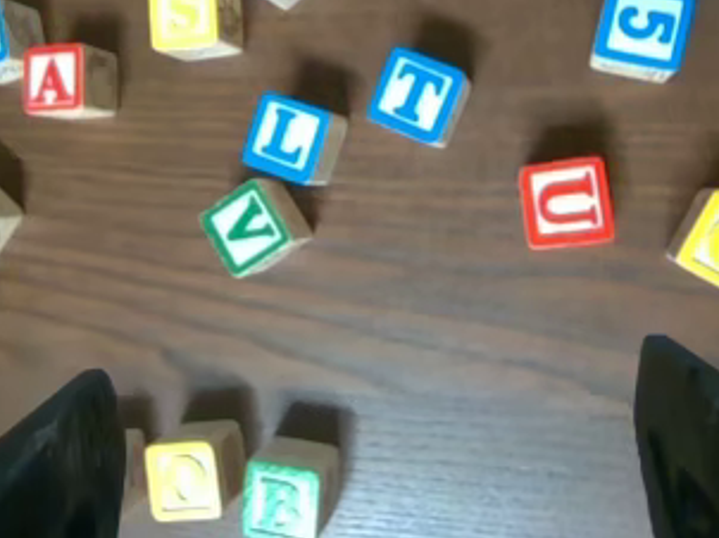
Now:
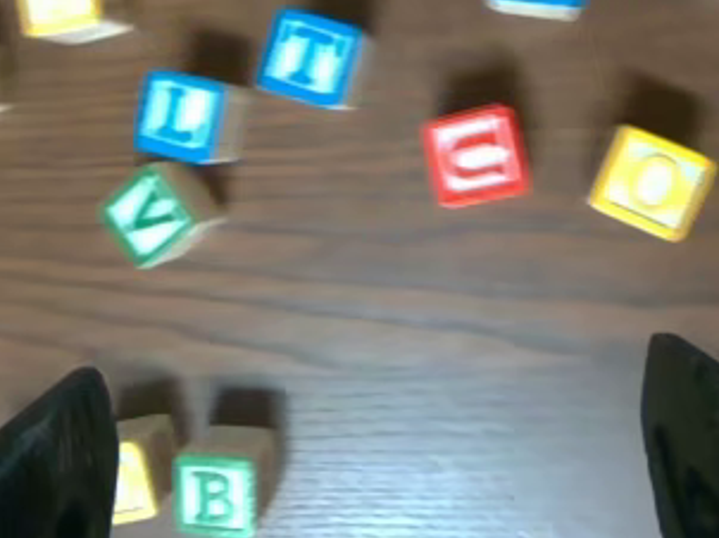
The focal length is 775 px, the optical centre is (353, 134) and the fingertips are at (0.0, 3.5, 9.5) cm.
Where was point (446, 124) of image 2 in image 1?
[541, 170]
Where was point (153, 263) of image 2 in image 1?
[245, 273]
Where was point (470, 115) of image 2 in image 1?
[565, 163]
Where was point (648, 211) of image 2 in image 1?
out of view
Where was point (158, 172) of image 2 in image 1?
[260, 187]
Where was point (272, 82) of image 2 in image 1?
[379, 114]
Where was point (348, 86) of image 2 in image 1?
[447, 125]
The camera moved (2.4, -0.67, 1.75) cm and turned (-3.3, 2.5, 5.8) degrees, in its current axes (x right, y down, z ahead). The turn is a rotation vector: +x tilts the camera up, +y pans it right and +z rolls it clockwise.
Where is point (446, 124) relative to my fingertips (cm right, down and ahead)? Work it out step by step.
In image 1: (541, 170)
Lens distortion: small
Corrected for the turn = (541, 170) rotated by (3.3, -2.5, -5.8) degrees = (506, 108)
Parallax in x = 506 − 446 = 60 px
Pixels from centre = 506 − 353 = 153 px
Depth = (focal length × move right − pixels from centre × move ahead) / parallax = (775 × 2.4 − 153 × 1.75) / 60 = (1860 − 267.75) / 60 = 1592.25 / 60 = 26.5 cm
Right of the camera = (x − centre x) × depth / focal length = (446 − 353) × 26.5 / 775 = 3.2 cm
Down from the camera = (y − centre y) × depth / focal length = (124 − 134) × 26.5 / 775 = -0.3 cm
Offset = (right, down, depth) − fingertips = (3.2, -0.3, 26.5) − (0.0, 3.5, 9.5) = (3.2, -3.8, 17.0) cm
Between the fingers? no
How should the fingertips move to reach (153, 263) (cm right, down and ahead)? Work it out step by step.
In image 1: (245, 273)
Lens distortion: small
Corrected for the turn = (245, 273) rotated by (3.3, -2.5, -5.8) degrees = (224, 240)
Parallax in x = 224 − 153 = 71 px
Pixels from centre = 224 − 353 = -129 px
Depth = (focal length × move right − pixels from centre × move ahead) / parallax = (775 × 2.4 − (-129) × 1.75) / 71 = (1860 − (-225.75)) / 71 = 2085.75 / 71 = 29.4 cm
Right of the camera = (x − centre x) × depth / focal length = (153 − 353) × 29.4 / 775 = -7.6 cm
Down from the camera = (y − centre y) × depth / focal length = (263 − 134) × 29.4 / 775 = 4.9 cm
Offset = (right, down, depth) − fingertips = (-7.6, 4.9, 29.4) − (0.0, 3.5, 9.5) = (-7.6, 1.4, 19.9) cm
Between the fingers? no
